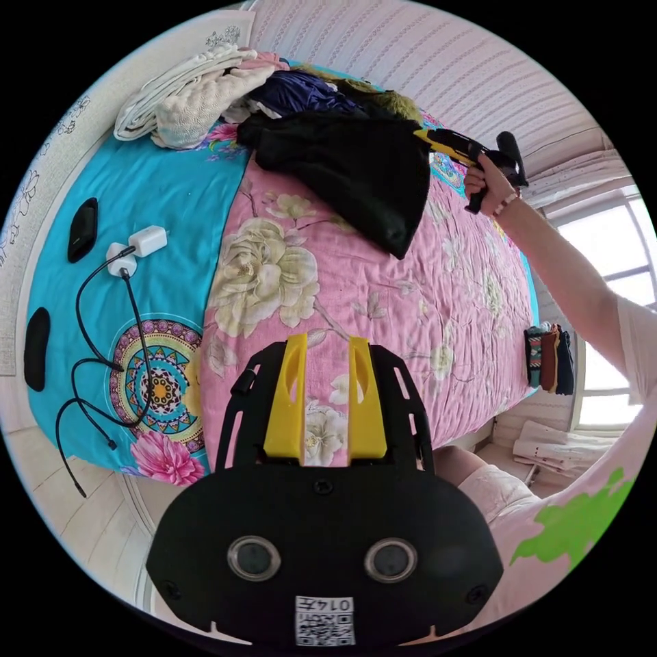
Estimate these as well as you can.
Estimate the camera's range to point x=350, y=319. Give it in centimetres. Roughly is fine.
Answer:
36 cm
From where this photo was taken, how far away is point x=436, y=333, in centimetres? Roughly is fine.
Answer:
46 cm
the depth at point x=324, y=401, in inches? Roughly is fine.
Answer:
12 in
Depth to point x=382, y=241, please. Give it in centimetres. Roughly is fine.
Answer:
40 cm
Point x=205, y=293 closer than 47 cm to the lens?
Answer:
Yes
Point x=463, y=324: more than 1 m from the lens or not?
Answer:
No
